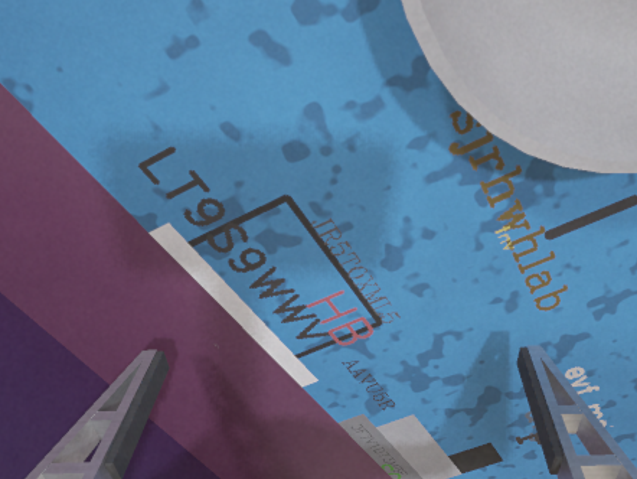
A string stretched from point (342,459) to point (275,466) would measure 2.8 centimeters.
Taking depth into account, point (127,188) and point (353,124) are 6.1 centimeters apart.
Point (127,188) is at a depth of 13.6 centimeters.
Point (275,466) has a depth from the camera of 21.5 centimeters.
